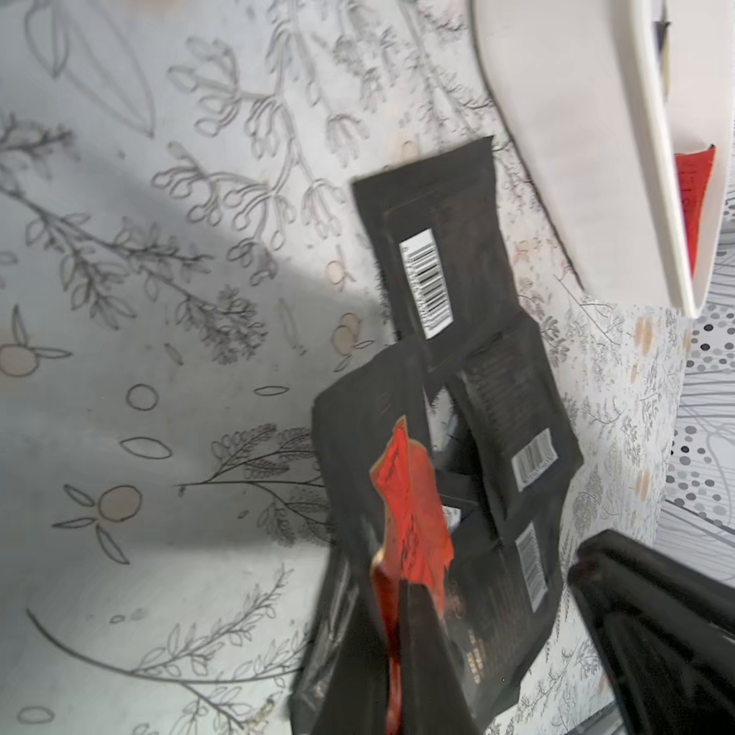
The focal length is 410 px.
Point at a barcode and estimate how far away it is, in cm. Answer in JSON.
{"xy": [418, 248], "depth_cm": 15.1}
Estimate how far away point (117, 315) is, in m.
0.090
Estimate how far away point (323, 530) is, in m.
0.139
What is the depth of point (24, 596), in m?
0.082
